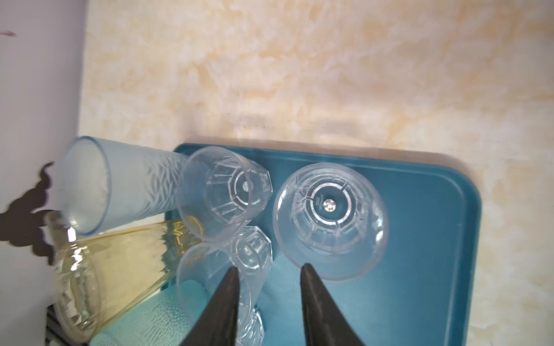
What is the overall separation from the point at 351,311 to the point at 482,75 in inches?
10.47

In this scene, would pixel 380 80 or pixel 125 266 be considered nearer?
pixel 125 266

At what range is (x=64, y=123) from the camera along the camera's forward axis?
44.3 centimetres

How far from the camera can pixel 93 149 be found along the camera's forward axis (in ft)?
0.545

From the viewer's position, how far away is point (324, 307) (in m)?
0.066

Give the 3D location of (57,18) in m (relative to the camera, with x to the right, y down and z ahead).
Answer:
(-0.445, -0.287, 0.407)

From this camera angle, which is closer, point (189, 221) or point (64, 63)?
point (189, 221)

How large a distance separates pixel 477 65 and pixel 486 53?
0.012 metres

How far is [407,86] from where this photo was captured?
0.208 metres

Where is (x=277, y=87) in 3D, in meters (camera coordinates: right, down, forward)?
(0.011, -0.096, 0.259)

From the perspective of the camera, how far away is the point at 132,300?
0.644 feet

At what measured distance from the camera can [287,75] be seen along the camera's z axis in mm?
254

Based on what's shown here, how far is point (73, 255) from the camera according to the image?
19.7cm

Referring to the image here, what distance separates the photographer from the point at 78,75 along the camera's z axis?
450mm

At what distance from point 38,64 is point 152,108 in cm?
29.1

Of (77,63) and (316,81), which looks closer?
(316,81)

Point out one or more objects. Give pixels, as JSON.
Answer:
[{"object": "clear glass", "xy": [329, 218]}]

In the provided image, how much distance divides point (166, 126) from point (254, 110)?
162 mm
